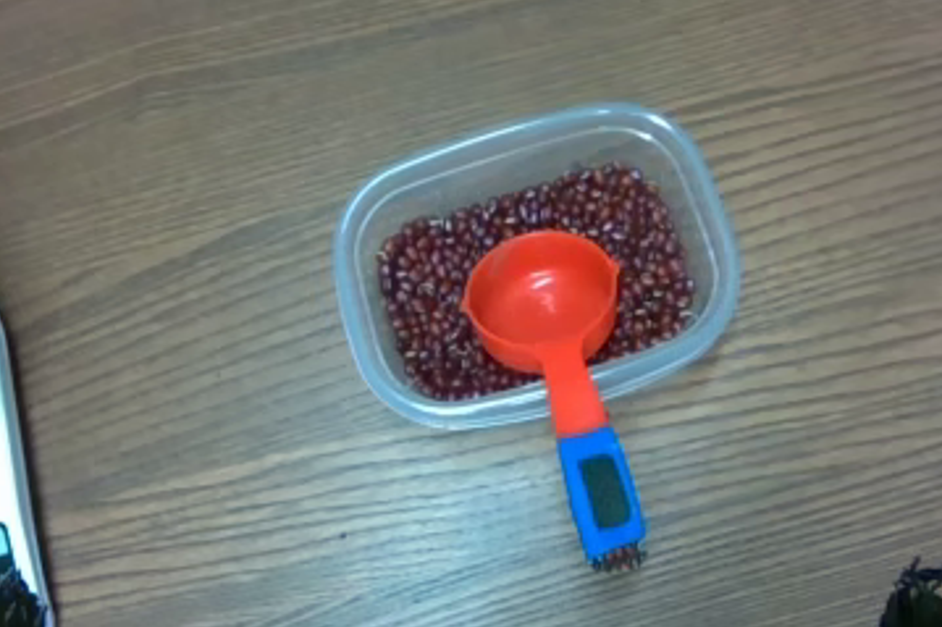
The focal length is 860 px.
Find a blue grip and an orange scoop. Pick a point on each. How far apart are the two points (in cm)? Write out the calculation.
Blue grip: at (591, 455), depth ≈ 30.5 cm
Orange scoop: at (539, 303), depth ≈ 38.1 cm
Offset in the image plane ≈ 5.8 cm
Depth offset = 38.1 − 30.5 = 7.6 cm
Distance = √(offset in the image plane² + depth offset²) = √(5.8² + 7.6²) = 9.6 cm
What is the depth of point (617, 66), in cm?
44.4
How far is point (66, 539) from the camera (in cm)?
41.1
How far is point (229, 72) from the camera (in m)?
0.467
